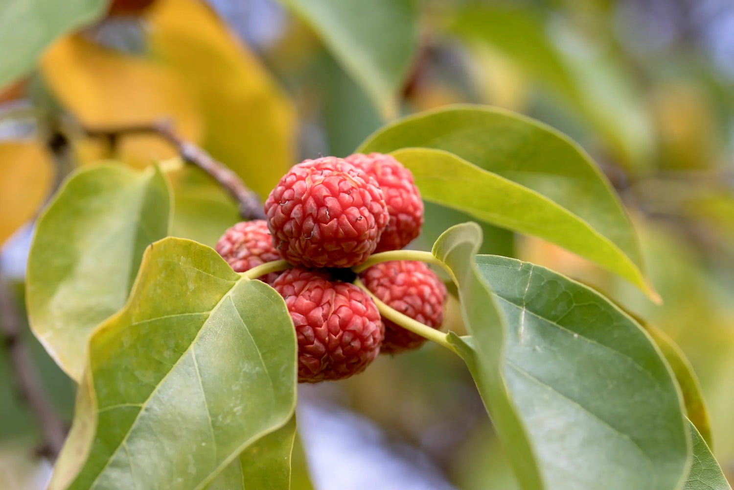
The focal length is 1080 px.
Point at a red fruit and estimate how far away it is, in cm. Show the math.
Pixel: (327, 214)
Opposite edges: (266, 214), (387, 212)
Span in pixels = sqrt((387 - 266)^2 + (214 - 212)^2) = 121 px
True span ≈ 2.3 cm
Distance = focal length * true span / span in pixels = 1080 * 2.3 / 121 = 20.5 cm
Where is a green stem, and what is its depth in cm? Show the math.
Pixel: (408, 321)
Opposite edges: (355, 285), (458, 353)
Span in pixels = sqrt((458 - 355)^2 + (353 - 285)^2) = 123 px
True span ≈ 2.4 cm
Distance = focal length * true span / span in pixels = 1080 * 2.4 / 123 = 21.1 cm
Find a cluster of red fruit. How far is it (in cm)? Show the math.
Pixel: (327, 252)
Opposite edges: (320, 159), (364, 366)
Span in pixels = sqrt((364 - 320)^2 + (366 - 159)^2) = 212 px
True span ≈ 4.1 cm
Distance = focal length * true span / span in pixels = 1080 * 4.1 / 212 = 20.9 cm
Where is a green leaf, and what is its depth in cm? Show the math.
Pixel: (520, 167)
Opposite edges: (399, 120), (654, 292)
Span in pixels = sqrt((654 - 399)^2 + (292 - 120)^2) = 308 px
True span ≈ 7.1 cm
Distance = focal length * true span / span in pixels = 1080 * 7.1 / 308 = 24.9 cm
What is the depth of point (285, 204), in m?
0.209
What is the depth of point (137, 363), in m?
0.190
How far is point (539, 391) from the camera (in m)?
0.185
